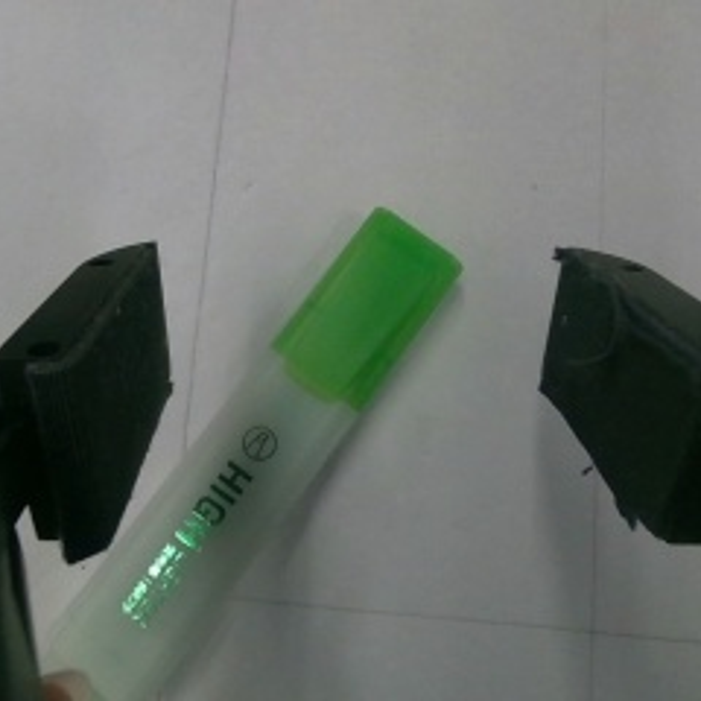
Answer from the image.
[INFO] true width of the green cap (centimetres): 2
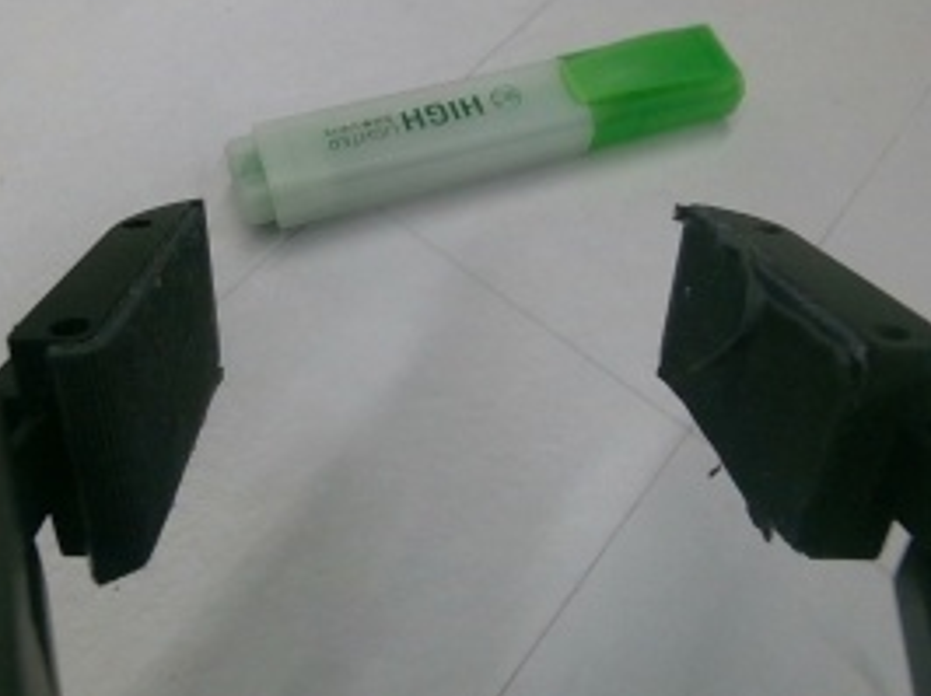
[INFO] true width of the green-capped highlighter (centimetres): 2
